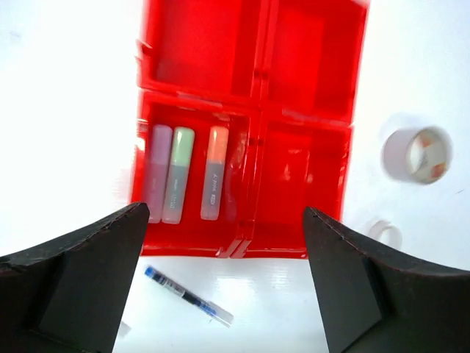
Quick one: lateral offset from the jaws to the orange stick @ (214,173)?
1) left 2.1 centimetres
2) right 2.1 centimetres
1
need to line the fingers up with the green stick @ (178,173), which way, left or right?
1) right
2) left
2
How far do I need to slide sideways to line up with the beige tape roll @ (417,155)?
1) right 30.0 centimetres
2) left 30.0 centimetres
1
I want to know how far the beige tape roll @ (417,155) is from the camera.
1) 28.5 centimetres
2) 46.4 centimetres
2
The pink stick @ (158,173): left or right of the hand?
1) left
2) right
1
